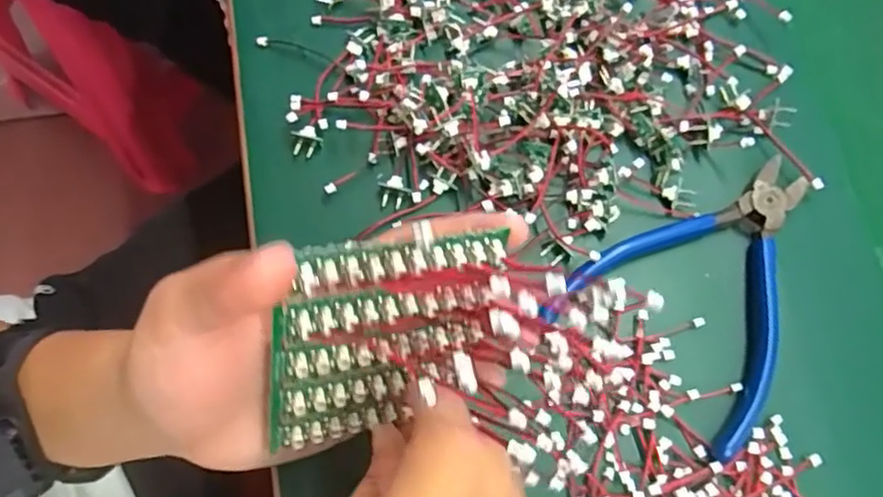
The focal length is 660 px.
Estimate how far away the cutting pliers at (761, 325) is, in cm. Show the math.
Edges: (776, 155), (720, 460)
Physical size parallel to the image plane ≈ 14.5 cm
Size in the image = √((776 - 720)² + (460 - 155)²) = 310 px
Distance = focal length × physical size / size in the image = 660 × 14.5 / 310 = 30.9 cm
